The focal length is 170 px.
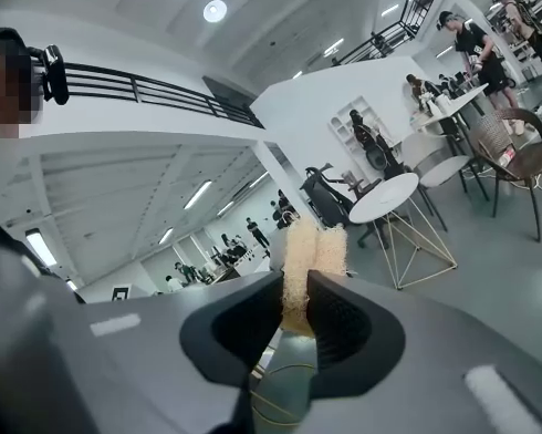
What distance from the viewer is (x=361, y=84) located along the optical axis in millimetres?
2521

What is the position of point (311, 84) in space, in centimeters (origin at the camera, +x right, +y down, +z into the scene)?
(81.9, -291.8, 295.5)

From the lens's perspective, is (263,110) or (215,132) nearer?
(215,132)

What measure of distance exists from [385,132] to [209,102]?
3.594 m

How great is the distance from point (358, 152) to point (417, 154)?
2.135 meters

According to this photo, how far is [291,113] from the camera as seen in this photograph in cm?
339.7

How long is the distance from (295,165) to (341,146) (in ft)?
3.771

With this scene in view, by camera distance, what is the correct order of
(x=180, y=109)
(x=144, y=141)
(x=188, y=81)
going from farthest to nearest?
(x=188, y=81), (x=180, y=109), (x=144, y=141)

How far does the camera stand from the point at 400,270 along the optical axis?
40.64 inches

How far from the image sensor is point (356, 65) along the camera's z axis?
2425 millimetres

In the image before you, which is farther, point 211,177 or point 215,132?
point 211,177

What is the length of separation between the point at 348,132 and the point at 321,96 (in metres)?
1.018

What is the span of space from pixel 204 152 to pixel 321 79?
2937mm

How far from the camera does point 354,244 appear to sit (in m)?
1.953

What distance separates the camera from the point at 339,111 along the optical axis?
2.877 metres

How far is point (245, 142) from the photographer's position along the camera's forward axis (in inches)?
116.02

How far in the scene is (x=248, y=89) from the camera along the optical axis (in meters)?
4.691

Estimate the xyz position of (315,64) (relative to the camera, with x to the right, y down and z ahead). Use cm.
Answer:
(171.6, -645.9, 525.1)

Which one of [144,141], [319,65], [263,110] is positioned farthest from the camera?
[319,65]

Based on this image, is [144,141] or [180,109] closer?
[144,141]

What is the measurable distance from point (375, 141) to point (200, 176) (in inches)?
138.85

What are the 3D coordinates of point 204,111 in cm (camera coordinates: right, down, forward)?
(-122.5, -178.3, 253.0)

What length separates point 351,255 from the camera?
180.3cm
